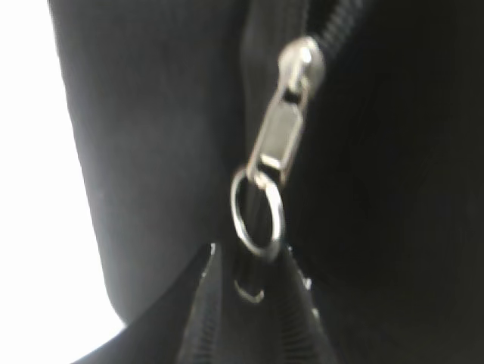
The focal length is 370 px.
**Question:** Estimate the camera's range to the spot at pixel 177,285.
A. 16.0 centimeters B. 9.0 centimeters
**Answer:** B.

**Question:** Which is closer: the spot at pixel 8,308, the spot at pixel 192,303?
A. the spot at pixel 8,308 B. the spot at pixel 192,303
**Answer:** B.

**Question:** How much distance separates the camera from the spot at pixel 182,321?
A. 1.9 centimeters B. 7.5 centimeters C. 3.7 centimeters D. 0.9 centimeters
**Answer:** B.

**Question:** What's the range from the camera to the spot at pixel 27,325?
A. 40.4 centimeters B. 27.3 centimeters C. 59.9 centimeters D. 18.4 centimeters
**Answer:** D.

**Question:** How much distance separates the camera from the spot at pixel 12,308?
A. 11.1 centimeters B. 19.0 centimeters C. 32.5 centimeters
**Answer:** B.

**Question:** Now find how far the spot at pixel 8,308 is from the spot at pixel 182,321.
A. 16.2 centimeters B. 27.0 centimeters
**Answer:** A.

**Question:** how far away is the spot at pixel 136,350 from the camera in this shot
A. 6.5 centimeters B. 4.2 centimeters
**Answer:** A.

